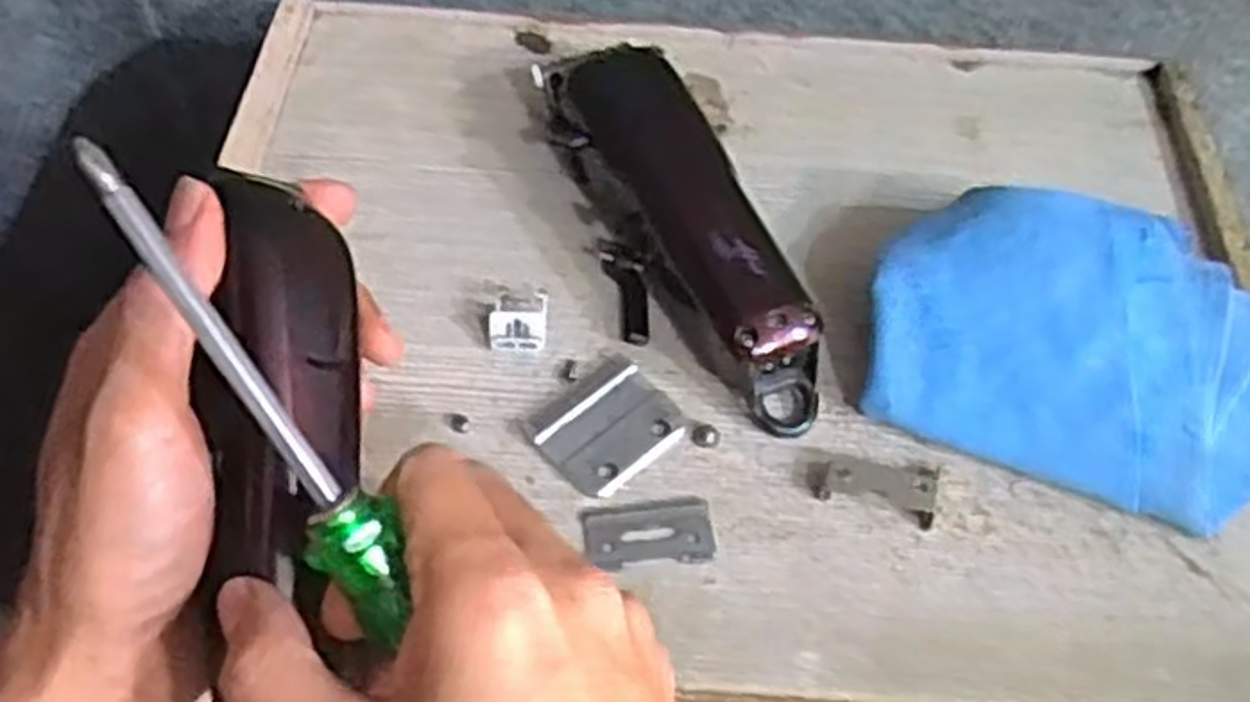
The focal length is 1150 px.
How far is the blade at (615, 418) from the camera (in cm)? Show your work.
Endpoints: (556, 472), (661, 390)
Real size ≈ 4.5 cm
Apparent size = sqrt((661 - 556)^2 + (472 - 390)^2) = 133 px
Depth = focal length * real size / apparent size = 1150 * 4.5 / 133 = 38.9 cm
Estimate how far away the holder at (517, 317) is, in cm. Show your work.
Endpoints: (516, 291), (516, 352)
Real size ≈ 2.2 cm
Apparent size = 352 - 291 = 61 px
Depth = focal length * real size / apparent size = 1150 * 2.2 / 61 = 41.5 cm
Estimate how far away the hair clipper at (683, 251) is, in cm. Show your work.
Endpoints: (580, 54), (802, 436)
Real size ≈ 15.5 cm
Apparent size = sqrt((802 - 580)^2 + (436 - 54)^2) = 442 px
Depth = focal length * real size / apparent size = 1150 * 15.5 / 442 = 40.3 cm
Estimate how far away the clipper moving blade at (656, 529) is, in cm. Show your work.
Endpoints: (583, 543), (712, 526)
Real size ≈ 4.2 cm
Apparent size = sqrt((712 - 583)^2 + (543 - 526)^2) = 130 px
Depth = focal length * real size / apparent size = 1150 * 4.2 / 130 = 37.2 cm
